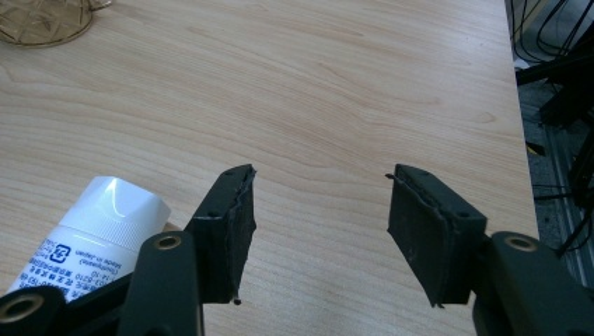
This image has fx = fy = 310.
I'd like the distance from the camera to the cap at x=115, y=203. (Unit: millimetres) roughly 123 millimetres
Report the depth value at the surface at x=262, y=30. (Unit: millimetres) roughly 264 millimetres
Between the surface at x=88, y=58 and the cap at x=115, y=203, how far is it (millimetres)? roughly 162 millimetres
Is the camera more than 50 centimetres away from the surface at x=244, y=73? no
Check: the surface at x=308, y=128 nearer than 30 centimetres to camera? yes
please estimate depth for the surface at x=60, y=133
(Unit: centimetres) roughly 18.5 centimetres
